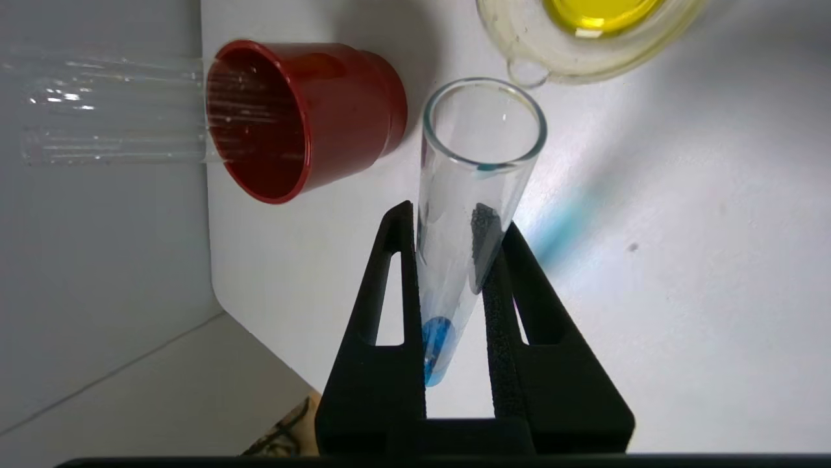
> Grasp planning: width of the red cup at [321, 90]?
7.7 centimeters
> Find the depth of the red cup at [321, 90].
20.3 centimeters
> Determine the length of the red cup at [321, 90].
11.3 centimeters
